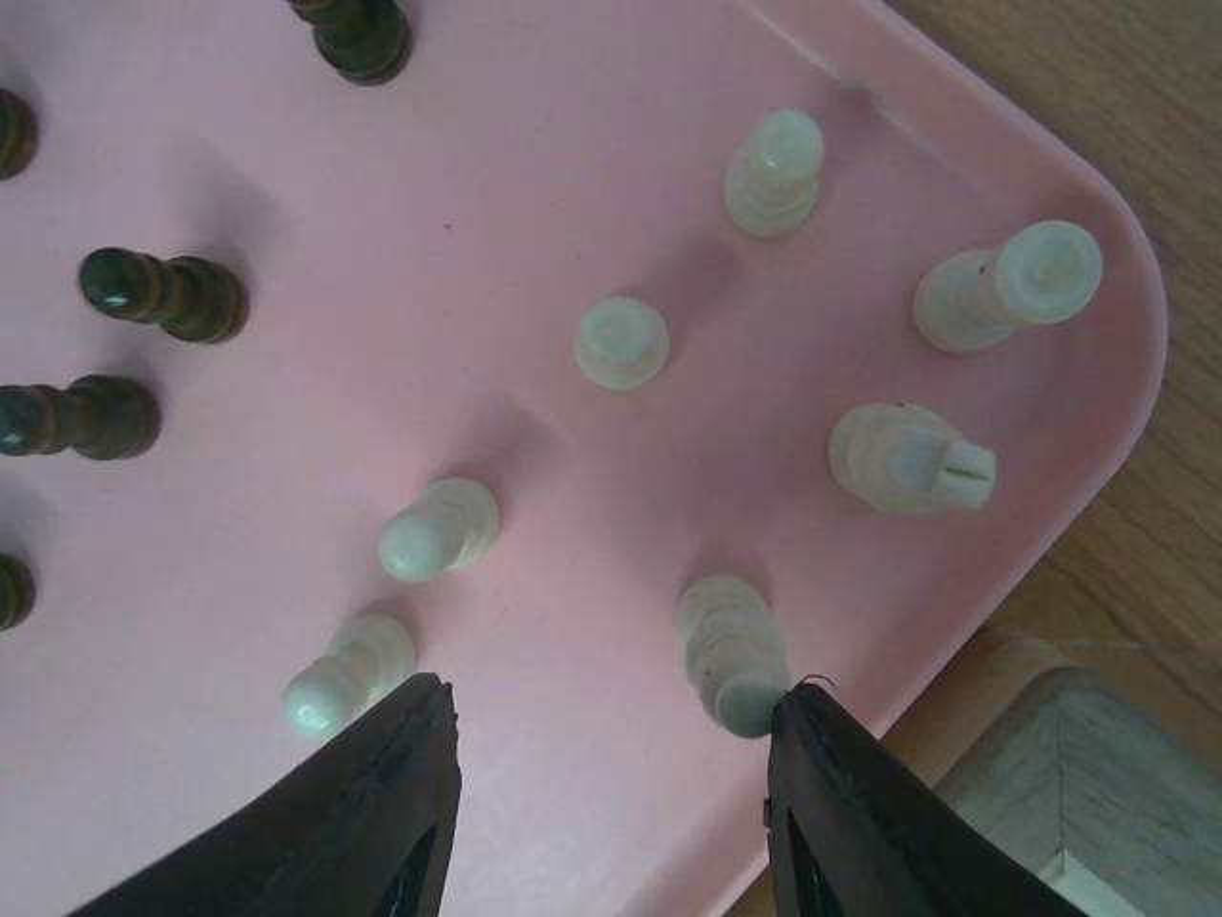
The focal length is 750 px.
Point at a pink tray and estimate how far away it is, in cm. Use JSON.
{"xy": [422, 228], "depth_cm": 13.4}
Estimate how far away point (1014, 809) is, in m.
0.112
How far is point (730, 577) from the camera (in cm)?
13.4
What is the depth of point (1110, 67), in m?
0.125
